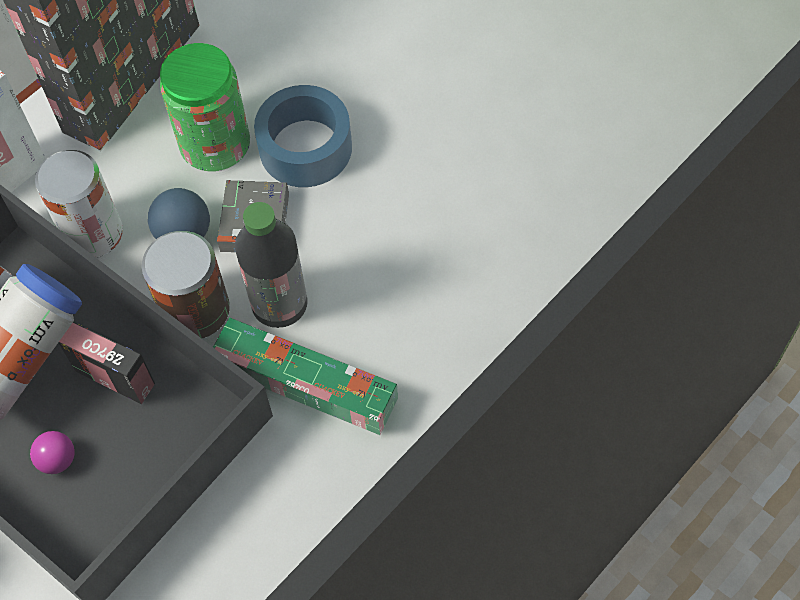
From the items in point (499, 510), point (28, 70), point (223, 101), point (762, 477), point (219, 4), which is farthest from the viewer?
point (762, 477)

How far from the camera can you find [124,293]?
135.0cm

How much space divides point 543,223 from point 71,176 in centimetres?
50.7

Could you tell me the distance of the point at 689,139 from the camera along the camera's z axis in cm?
148.8

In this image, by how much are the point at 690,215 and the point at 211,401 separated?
1.927ft

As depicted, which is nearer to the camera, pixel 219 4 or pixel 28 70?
pixel 219 4

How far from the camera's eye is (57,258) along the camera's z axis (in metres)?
1.435

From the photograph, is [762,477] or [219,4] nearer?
[219,4]

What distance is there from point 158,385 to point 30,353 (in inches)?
5.77

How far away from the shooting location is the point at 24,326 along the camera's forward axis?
1258 millimetres

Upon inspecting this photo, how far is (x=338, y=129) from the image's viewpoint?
4.753ft

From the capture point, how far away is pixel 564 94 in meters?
1.521

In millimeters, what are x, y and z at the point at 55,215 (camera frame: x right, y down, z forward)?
(-358, -88, 1360)

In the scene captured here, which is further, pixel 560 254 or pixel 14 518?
pixel 560 254

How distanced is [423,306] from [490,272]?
8.3 cm

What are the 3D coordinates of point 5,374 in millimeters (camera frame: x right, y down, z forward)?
(-381, 72, 1262)

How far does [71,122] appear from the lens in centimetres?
147.5

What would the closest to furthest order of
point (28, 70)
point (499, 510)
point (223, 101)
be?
point (499, 510)
point (223, 101)
point (28, 70)

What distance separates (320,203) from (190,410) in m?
0.280

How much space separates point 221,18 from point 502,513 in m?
0.764

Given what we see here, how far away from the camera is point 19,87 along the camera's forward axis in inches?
78.77

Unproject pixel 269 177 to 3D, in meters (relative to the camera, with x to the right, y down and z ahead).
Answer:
(-0.148, -0.139, 1.479)

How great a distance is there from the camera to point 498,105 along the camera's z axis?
4.975ft
